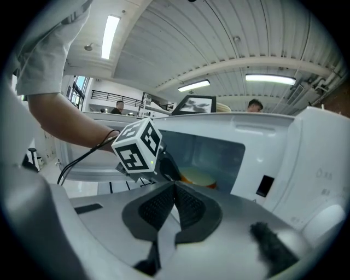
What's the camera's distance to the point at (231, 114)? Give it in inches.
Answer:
Its depth is about 3.3 inches.
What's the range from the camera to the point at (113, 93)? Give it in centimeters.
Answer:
Looks like 580.6 centimeters.
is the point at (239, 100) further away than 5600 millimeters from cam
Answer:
No.
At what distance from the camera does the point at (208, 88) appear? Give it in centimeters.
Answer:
Maybe 272.4 centimeters.
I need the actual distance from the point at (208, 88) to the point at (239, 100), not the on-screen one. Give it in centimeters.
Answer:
My estimate is 152.4 centimeters.
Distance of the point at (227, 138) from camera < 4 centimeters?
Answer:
No.
